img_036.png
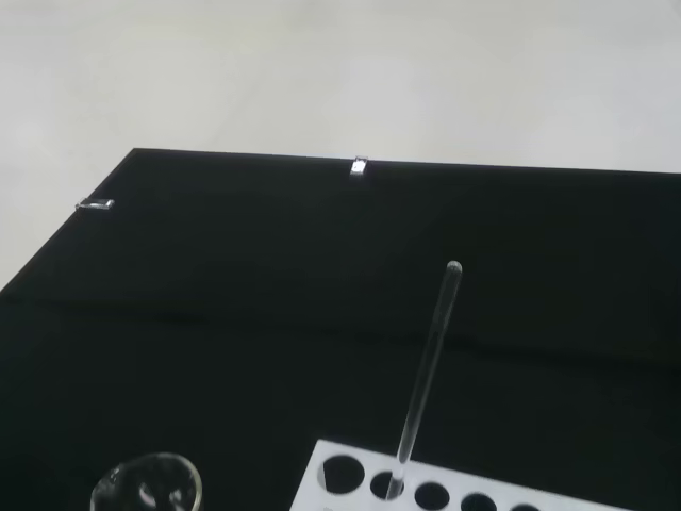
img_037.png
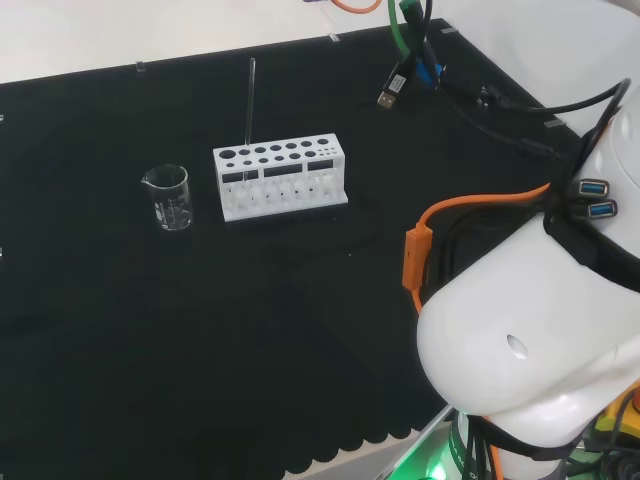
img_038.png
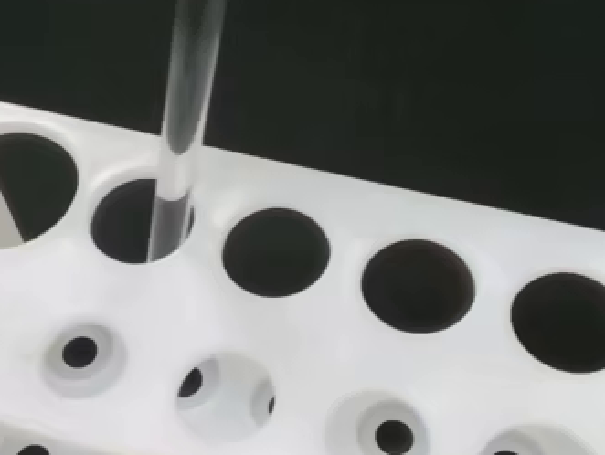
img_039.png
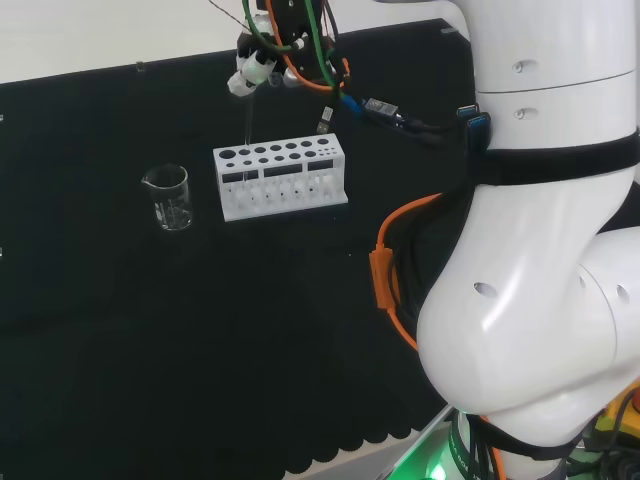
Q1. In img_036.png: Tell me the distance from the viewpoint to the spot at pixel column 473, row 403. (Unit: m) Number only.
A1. 0.563

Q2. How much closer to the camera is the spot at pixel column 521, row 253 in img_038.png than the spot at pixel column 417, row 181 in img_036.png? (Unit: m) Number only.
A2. 0.637

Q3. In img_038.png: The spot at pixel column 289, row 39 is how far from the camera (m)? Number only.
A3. 0.360

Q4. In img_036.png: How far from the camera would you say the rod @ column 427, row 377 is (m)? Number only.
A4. 0.362

